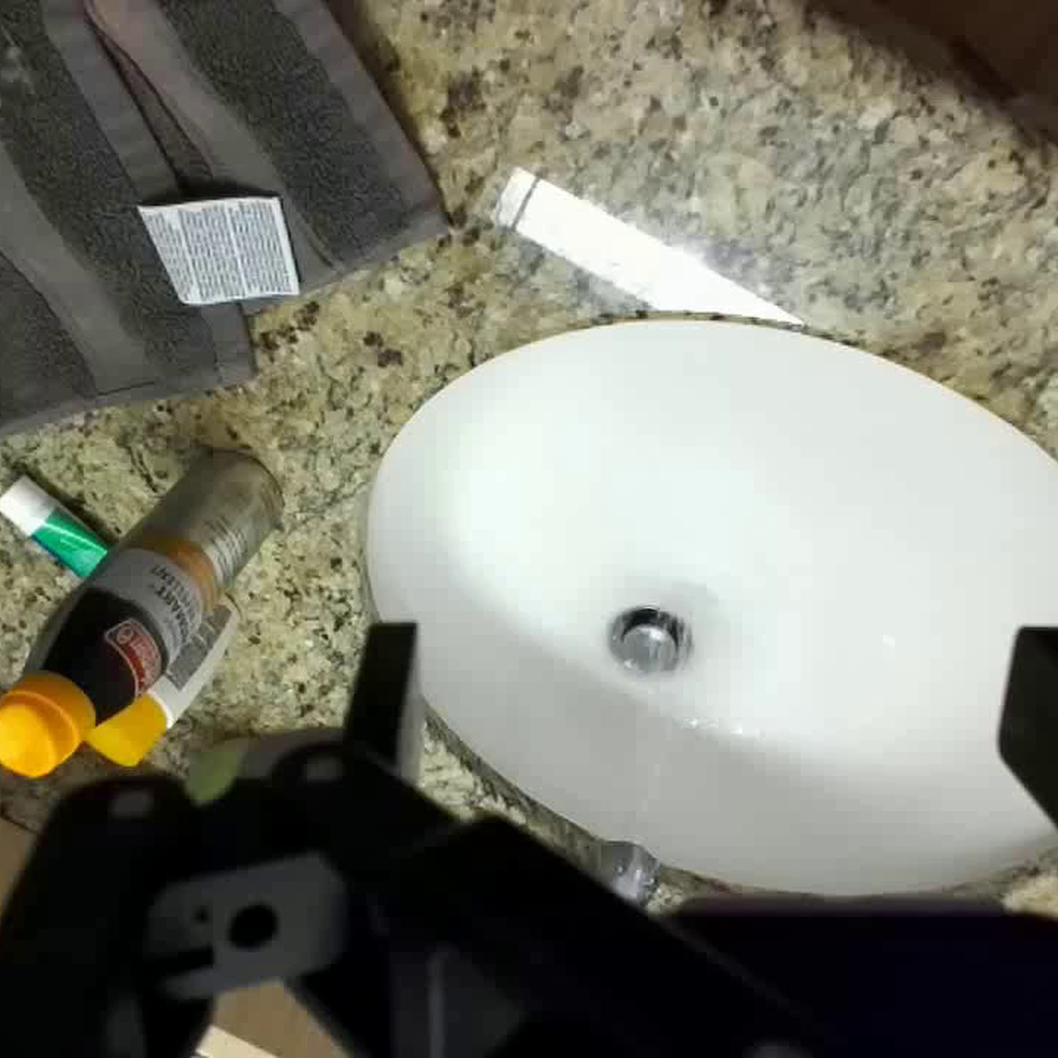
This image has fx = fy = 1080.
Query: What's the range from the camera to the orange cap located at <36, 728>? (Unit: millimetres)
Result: 403 millimetres
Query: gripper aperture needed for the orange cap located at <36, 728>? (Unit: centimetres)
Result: 3.4 centimetres
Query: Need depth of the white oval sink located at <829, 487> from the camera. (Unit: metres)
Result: 0.504 metres
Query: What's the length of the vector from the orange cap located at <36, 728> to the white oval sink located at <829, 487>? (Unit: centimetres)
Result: 35.4 centimetres
